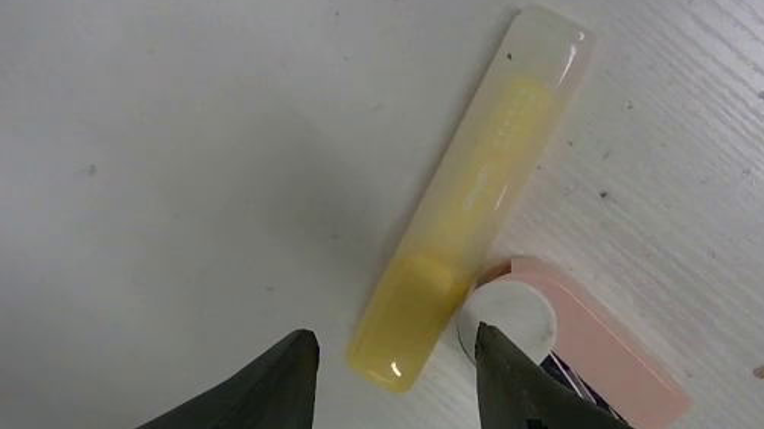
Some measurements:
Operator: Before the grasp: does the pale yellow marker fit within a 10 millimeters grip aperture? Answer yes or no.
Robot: No.
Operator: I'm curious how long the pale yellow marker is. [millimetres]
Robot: 116 millimeters.
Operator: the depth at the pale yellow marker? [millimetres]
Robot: 162 millimeters.
